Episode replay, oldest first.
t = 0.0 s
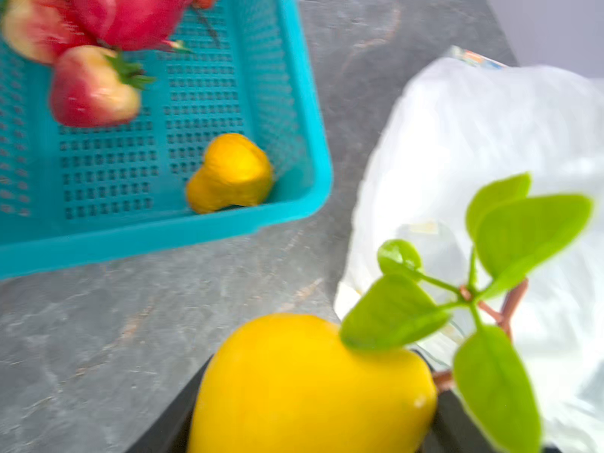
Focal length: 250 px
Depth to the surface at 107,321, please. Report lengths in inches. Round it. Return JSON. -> {"estimate_in": 9}
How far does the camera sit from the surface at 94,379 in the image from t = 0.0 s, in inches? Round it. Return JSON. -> {"estimate_in": 9}
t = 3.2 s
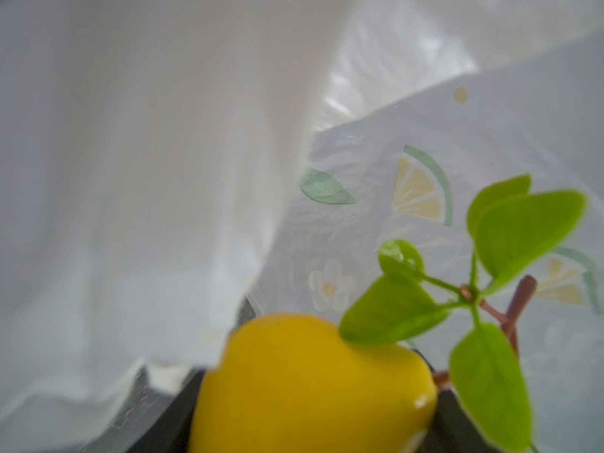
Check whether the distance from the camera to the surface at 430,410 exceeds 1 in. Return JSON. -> {"estimate": true}
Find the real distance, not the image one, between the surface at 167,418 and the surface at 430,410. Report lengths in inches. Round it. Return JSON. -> {"estimate_in": 3}
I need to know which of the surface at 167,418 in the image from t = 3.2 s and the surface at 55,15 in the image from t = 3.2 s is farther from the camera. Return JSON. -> {"estimate": "surface at 55,15 in the image from t = 3.2 s"}
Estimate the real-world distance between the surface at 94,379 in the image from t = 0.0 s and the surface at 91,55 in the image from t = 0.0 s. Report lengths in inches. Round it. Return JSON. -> {"estimate_in": 10}
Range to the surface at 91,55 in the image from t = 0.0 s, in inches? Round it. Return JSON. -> {"estimate_in": 9}
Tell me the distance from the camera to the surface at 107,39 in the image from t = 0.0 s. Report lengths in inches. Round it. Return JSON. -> {"estimate_in": 9}
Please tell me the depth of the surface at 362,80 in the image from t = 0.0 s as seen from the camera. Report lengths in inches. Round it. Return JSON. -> {"estimate_in": 14}
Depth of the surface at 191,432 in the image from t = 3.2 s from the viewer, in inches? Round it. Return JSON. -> {"estimate_in": 3}
